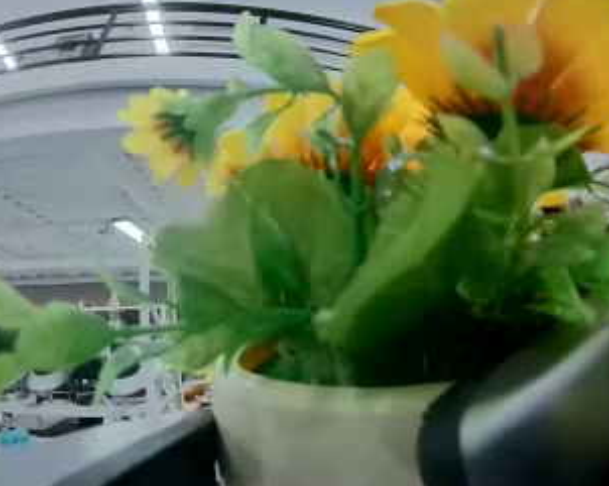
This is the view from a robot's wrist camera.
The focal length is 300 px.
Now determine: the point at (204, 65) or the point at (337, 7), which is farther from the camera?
the point at (337, 7)
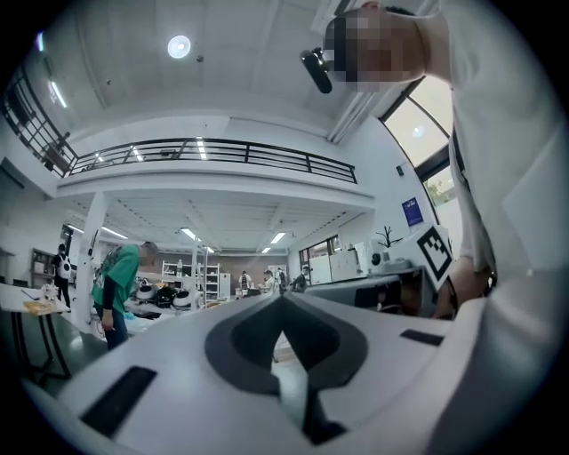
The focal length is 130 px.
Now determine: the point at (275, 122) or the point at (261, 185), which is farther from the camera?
the point at (275, 122)
